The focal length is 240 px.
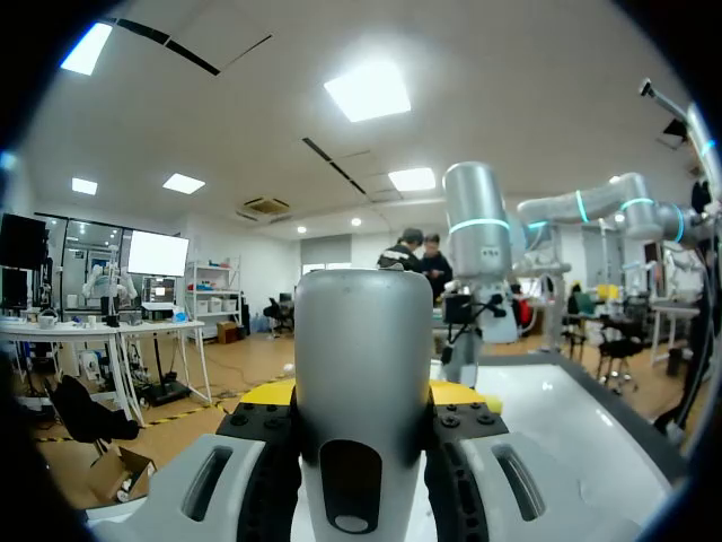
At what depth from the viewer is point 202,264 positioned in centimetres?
371.6

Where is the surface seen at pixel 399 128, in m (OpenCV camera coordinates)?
(0.344, -1.568, 2.113)

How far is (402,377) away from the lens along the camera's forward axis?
0.234 feet

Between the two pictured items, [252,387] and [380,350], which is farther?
[252,387]

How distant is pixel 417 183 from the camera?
3322 mm

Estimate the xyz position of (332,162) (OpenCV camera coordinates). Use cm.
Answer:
(-43.9, -149.1, 276.7)

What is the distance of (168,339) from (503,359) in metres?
5.182

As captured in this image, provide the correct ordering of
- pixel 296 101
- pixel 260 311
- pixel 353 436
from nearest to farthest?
1. pixel 353 436
2. pixel 296 101
3. pixel 260 311

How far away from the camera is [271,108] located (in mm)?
1674

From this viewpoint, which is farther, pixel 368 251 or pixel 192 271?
pixel 368 251

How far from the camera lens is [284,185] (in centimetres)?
330.7

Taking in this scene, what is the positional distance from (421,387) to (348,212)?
15.160ft

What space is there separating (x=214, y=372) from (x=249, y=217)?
130.05 inches

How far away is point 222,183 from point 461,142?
3336mm

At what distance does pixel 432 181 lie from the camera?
127.16 inches

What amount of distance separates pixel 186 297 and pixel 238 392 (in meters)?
2.850

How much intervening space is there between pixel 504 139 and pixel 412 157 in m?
1.189

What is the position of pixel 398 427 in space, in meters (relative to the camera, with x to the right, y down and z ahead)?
(0.011, 0.050, 0.069)

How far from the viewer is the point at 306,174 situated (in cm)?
305.0

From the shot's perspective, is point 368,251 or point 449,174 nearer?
point 449,174

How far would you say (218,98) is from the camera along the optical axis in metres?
1.349

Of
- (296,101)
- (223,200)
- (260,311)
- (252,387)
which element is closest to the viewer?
(296,101)

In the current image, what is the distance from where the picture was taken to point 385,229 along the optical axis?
5341 millimetres
